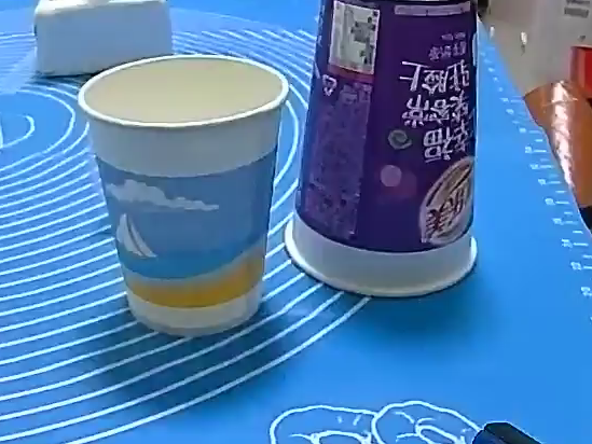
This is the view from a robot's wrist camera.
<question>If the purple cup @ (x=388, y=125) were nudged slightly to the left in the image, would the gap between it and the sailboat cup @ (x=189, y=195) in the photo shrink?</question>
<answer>yes</answer>
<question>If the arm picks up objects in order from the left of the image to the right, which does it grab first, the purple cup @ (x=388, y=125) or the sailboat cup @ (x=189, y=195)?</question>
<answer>the sailboat cup</answer>
